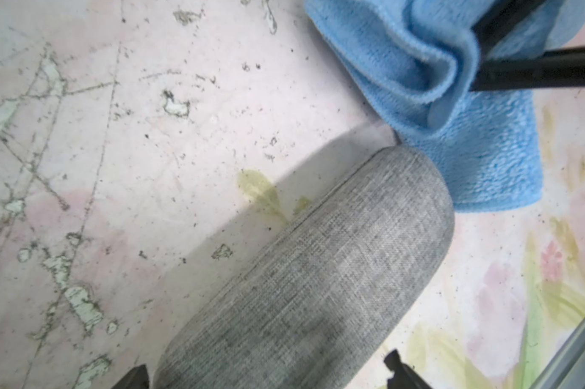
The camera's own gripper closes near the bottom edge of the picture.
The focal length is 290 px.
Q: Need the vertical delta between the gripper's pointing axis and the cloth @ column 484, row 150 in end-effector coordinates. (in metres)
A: up by 0.06
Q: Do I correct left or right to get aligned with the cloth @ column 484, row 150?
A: right
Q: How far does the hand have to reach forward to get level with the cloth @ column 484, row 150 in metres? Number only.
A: 0.07
